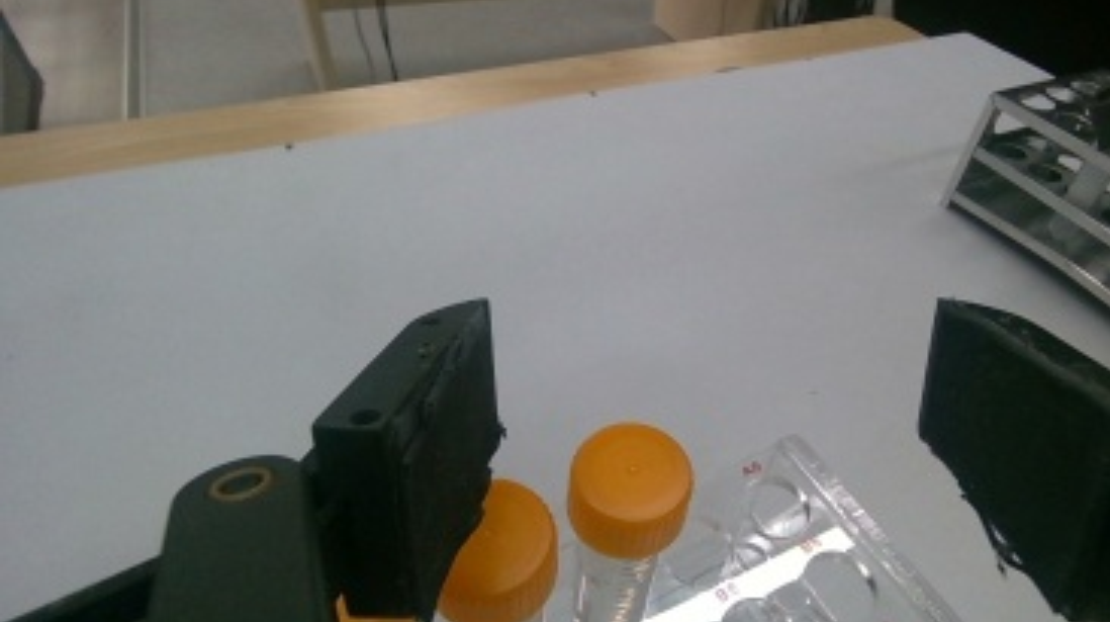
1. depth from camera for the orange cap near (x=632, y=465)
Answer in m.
The z-distance from the camera to the orange cap near (x=632, y=465) is 0.112 meters.
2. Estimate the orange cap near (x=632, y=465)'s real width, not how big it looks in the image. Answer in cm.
The orange cap near (x=632, y=465) is roughly 2.0 centimeters across.
